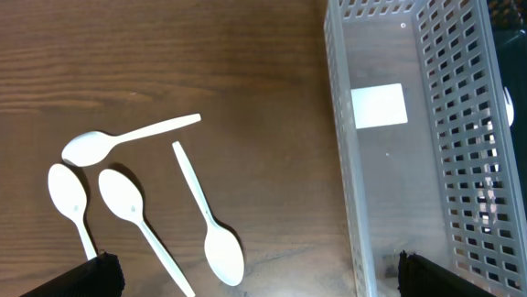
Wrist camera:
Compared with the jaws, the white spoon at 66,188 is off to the left.
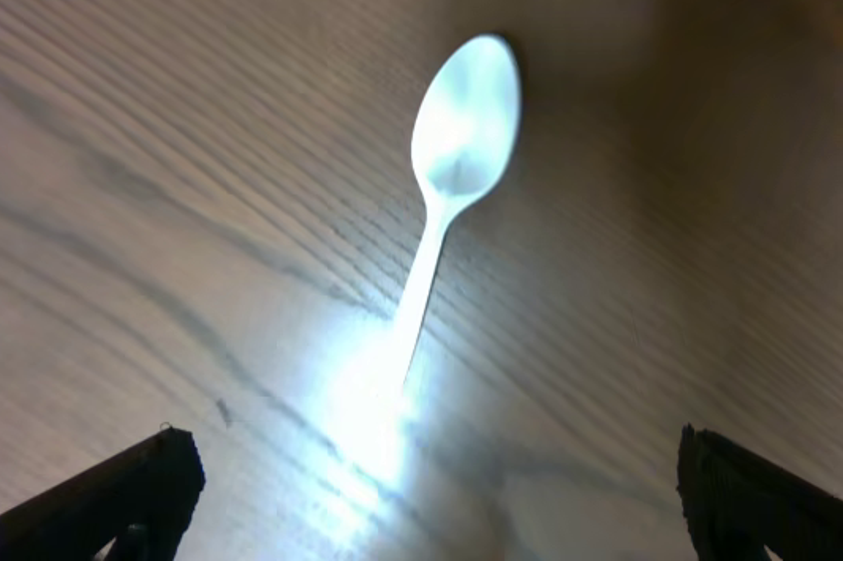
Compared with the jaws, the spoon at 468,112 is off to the right.
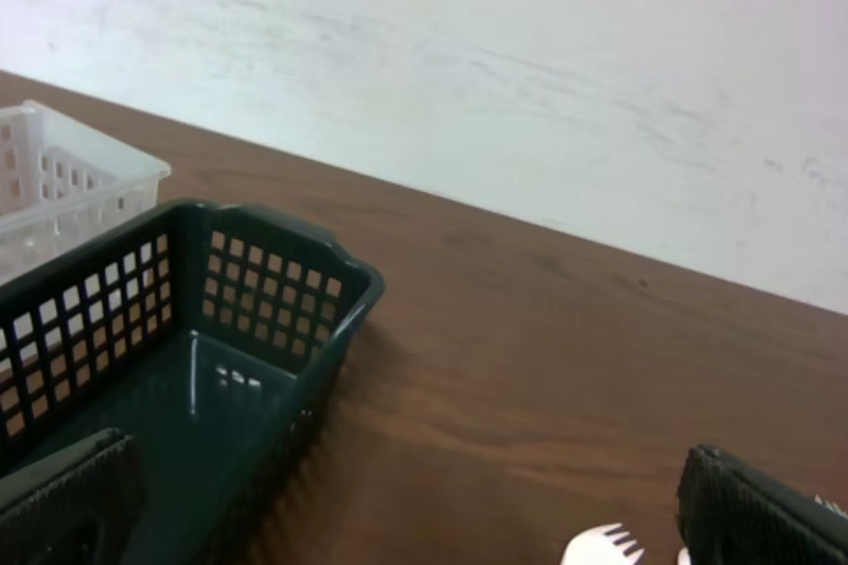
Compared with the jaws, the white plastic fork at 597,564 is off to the right.
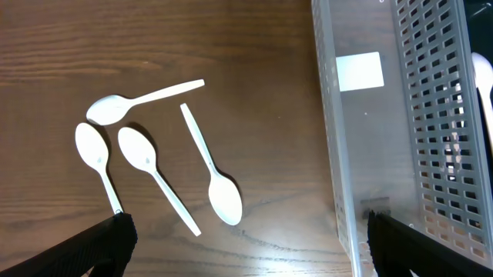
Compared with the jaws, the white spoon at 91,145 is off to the left.
